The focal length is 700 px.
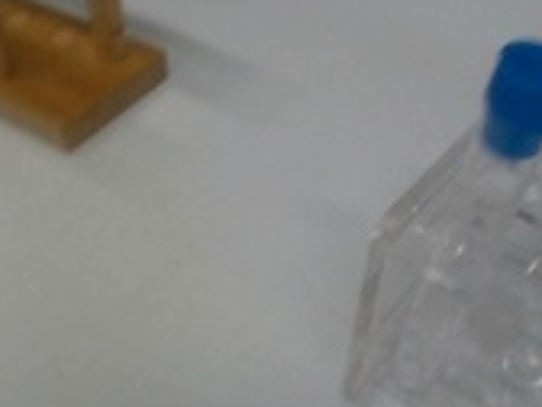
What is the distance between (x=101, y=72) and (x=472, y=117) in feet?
0.54

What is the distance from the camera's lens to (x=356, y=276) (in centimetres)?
24.5

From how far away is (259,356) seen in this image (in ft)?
0.72

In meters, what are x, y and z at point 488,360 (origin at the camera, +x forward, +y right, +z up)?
(0.187, 0.057, -0.041)

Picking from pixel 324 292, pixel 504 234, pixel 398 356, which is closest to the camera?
pixel 504 234

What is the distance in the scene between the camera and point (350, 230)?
26.1cm

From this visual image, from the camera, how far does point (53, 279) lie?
0.784 ft

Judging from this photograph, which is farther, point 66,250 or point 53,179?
point 53,179

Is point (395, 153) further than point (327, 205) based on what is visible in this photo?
Yes

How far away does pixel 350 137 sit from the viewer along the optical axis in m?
0.30

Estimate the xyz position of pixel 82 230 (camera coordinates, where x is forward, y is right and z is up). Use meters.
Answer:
(0.256, -0.070, -0.010)

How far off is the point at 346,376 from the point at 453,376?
3.0 centimetres

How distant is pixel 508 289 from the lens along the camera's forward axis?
155 mm

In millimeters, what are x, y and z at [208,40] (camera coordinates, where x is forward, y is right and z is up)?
(350, -32, 82)

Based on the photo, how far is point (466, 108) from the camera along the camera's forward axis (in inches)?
12.46

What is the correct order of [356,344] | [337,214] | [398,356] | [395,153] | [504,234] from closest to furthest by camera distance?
[504,234], [356,344], [398,356], [337,214], [395,153]

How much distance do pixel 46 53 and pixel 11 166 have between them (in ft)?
0.20

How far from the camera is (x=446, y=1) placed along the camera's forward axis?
383 mm

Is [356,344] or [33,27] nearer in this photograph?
[356,344]

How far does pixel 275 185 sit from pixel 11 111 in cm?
11.6

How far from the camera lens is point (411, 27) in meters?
0.36

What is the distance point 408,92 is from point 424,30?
0.183 feet

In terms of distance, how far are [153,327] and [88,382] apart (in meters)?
0.03
